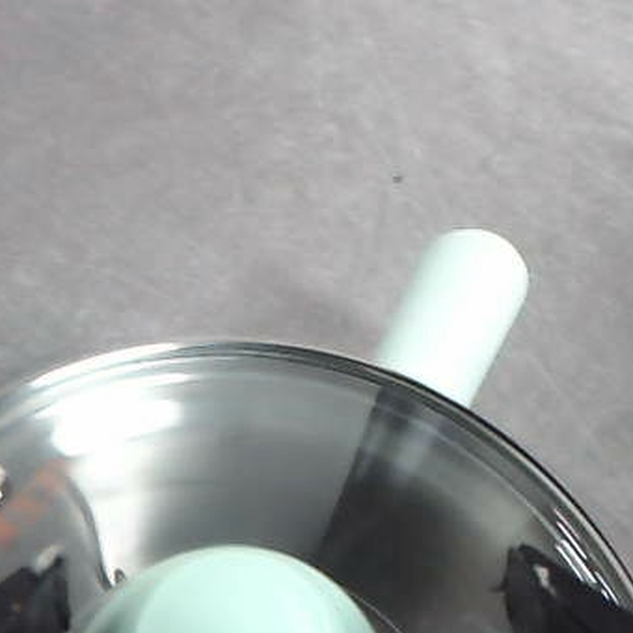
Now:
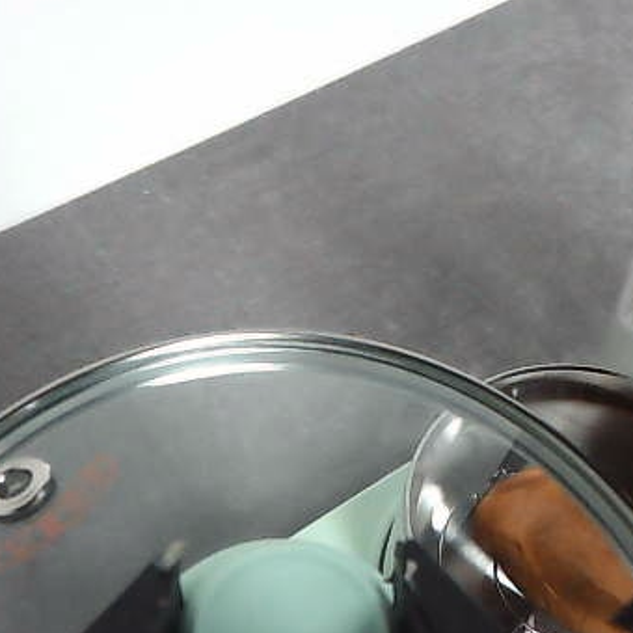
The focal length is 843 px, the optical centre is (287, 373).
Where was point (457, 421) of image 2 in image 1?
moved
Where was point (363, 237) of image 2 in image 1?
out of view
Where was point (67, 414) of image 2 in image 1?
moved
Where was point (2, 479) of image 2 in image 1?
moved
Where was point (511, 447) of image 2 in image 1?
moved
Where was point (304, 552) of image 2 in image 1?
moved
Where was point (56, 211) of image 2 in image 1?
out of view
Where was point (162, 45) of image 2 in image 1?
out of view
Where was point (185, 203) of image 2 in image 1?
out of view
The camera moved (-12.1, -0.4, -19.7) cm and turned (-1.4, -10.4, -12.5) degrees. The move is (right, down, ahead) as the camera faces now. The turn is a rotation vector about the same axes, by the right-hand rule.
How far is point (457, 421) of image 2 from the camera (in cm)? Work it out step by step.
Same point in image 1: it moved, so can't triangulate
Depth ~ 18.0 cm
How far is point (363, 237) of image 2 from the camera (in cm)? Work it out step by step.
Same point in image 1: out of view, so can't triangulate
Depth ~ 60.3 cm
